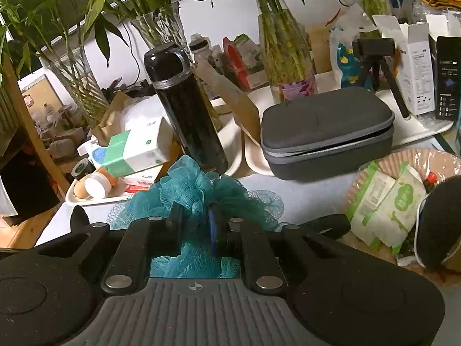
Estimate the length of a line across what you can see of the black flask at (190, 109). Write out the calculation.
Physical size ≈ 6.0 cm
Endpoints: (169, 118), (205, 104)
Apparent size = sqrt((205 - 169)^2 + (118 - 104)^2) = 39 px
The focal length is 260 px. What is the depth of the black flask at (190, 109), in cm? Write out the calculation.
Depth = focal length * physical size / apparent size = 260 * 6.0 / 39 = 40.0 cm
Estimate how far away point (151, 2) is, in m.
0.41
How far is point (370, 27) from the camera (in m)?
0.37
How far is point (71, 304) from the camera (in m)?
0.04
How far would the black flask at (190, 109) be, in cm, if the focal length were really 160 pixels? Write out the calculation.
Depth = focal length * physical size / apparent size = 160 * 6.0 / 39 = 24.6 cm
